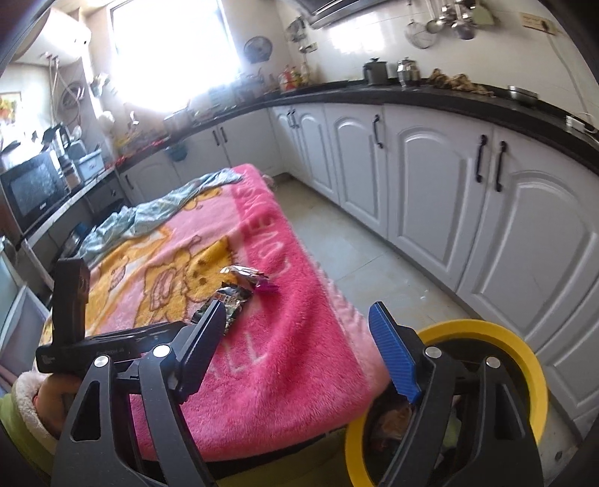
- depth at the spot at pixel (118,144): 150 cm
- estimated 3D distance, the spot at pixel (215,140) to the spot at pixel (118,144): 106 cm
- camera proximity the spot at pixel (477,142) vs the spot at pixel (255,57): the spot at pixel (477,142)
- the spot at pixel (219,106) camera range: 179 cm
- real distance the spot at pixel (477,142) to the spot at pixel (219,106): 211 cm
